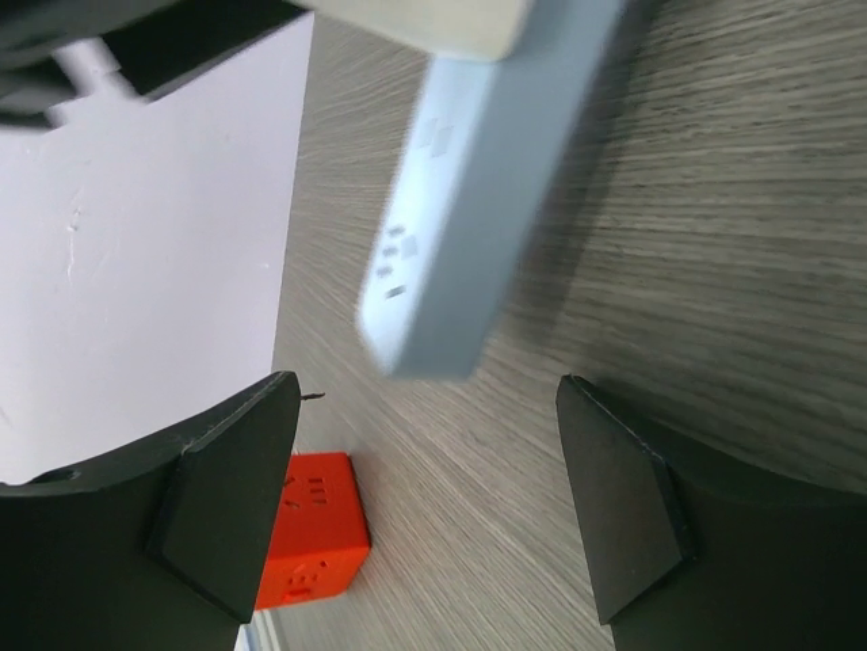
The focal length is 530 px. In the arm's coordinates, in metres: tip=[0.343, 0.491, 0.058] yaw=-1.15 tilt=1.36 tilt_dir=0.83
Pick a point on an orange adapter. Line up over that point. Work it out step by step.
Orange adapter: at (320, 541)
Going straight down, the gripper lands at: (438, 389)
Offset right in the image ≈ -0.136 m
Offset up in the image ≈ -0.061 m
Image right, in the arm's axes = (cos(yaw), sin(yaw)) = (cos(-1.15), sin(-1.15)) = (0.408, -0.913)
Image up, in the arm's axes = (-sin(yaw), cos(yaw)) = (0.913, 0.408)
Move = offset right × image right + offset up × image up = -0.136 × (0.408, -0.913) + (-0.061) × (0.913, 0.408) = (-0.111, 0.099) m
New position = tip + move = (0.343, 0.491) + (-0.111, 0.099) = (0.232, 0.590) m
Distance to move = √((-0.111)² + 0.099²) = 0.149 m
Lined up before moving (within 0.02 m)? 0.149 ≥ 0.02, so no
